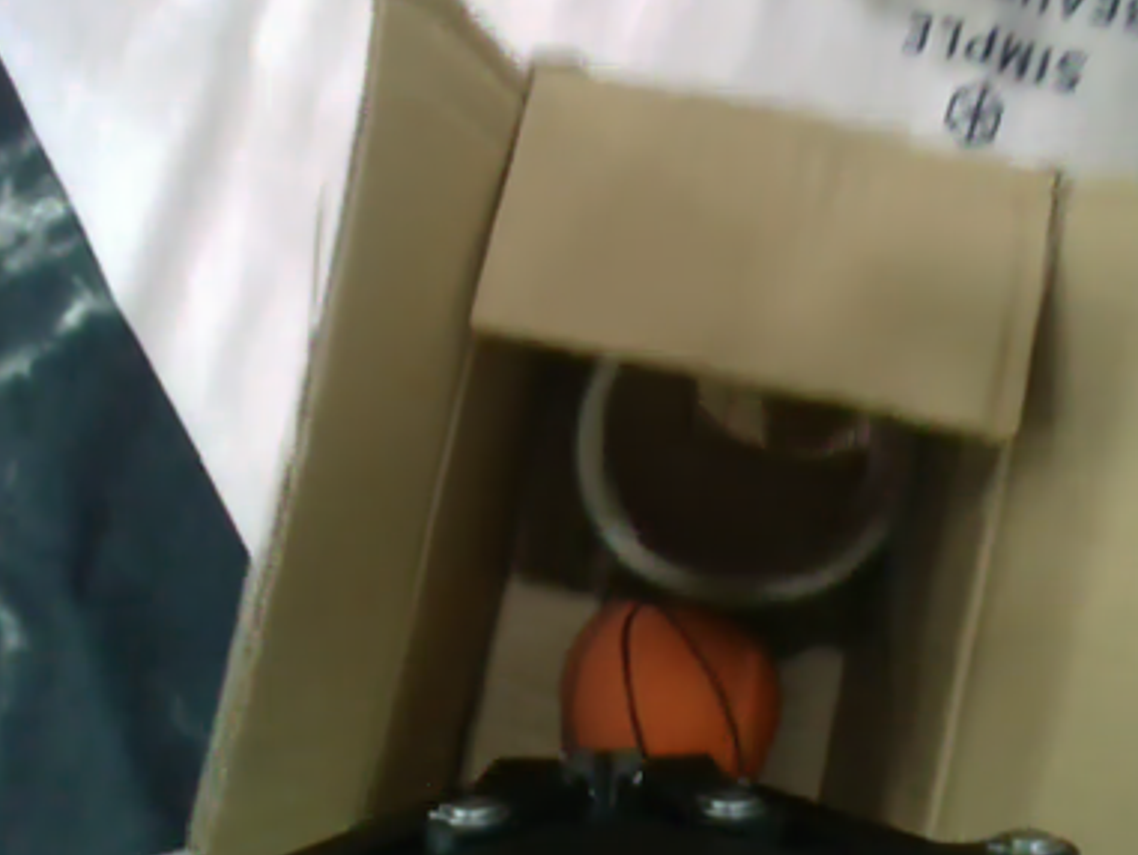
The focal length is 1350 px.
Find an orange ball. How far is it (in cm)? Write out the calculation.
Location: (667, 695)
Opposite edges: (565, 667), (777, 702)
Apparent span = √((777 − 565)² + (702 − 667)²) = 215 px
Actual span ≈ 5.5 cm
Distance = focal length × actual span / apparent span = 1350 × 5.5 / 215 = 34.5 cm
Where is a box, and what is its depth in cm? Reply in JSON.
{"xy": [1085, 324], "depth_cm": 24.9}
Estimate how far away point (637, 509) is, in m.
0.355
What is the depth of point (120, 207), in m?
0.417
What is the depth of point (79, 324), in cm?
41.5
